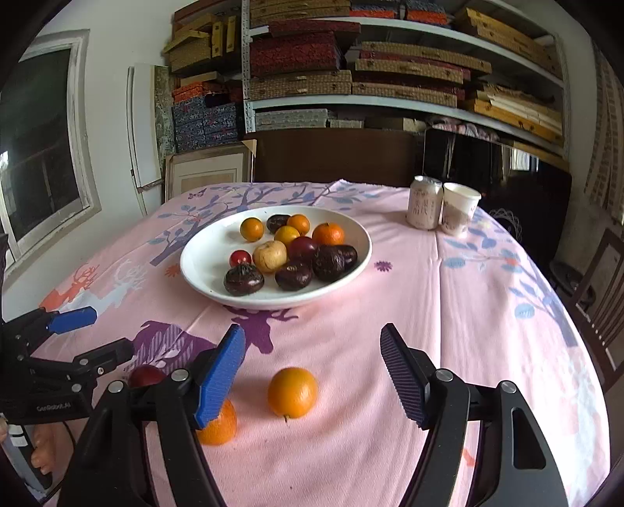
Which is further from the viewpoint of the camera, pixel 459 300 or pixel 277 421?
pixel 459 300

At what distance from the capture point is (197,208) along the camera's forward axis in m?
0.543

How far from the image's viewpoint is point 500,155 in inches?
31.19

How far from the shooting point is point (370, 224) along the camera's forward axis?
1.392ft

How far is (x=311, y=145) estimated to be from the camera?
1101mm

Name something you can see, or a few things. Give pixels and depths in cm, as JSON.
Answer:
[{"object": "red fruit", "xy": [145, 376], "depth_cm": 14.4}, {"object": "white plate", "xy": [203, 265], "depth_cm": 30.6}, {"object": "mandarin", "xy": [220, 425], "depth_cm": 12.1}, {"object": "smooth orange", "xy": [293, 392], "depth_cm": 14.9}, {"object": "paper cup", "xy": [458, 209], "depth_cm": 35.4}, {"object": "drink can", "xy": [424, 203], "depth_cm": 38.4}]

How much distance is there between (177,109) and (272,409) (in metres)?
1.767

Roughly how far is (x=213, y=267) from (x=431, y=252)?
323mm

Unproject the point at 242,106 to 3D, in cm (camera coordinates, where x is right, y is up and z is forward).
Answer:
(-40.8, 92.0, 112.3)

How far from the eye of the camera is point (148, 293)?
276mm

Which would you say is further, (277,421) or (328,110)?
(328,110)

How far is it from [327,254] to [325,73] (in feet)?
3.649

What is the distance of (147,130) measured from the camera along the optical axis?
1.045 metres

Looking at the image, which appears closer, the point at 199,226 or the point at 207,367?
the point at 207,367

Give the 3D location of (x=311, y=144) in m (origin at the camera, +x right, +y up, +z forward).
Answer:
(-0.010, 0.610, 1.098)

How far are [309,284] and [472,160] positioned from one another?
106.8 centimetres

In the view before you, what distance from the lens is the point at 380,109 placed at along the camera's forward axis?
107.9 centimetres

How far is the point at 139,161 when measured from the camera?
107.7 cm
